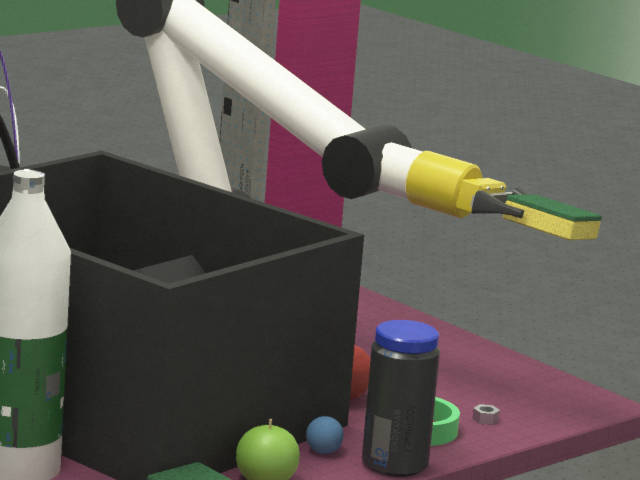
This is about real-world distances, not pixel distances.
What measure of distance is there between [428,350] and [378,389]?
6.7cm

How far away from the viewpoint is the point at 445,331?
2799 mm

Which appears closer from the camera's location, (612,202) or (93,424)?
(93,424)

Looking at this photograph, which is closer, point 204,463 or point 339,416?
point 204,463

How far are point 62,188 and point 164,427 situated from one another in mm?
462

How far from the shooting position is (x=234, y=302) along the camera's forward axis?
7.449 feet

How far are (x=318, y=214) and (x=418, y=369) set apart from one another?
1326 mm

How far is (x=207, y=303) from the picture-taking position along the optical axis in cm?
223.8

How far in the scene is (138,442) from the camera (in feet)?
7.400

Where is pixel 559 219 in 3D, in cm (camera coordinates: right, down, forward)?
(26.3, -2.2, 247.5)

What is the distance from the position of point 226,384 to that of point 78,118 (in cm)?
440.4

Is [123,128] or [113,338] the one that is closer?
[113,338]

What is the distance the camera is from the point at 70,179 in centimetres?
260.6

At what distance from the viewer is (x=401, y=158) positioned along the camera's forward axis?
8.491ft

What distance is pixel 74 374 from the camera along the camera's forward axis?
2300 millimetres

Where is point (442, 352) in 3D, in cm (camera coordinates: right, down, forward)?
(14.8, 13.6, 272.5)

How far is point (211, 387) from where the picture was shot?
2.276 meters
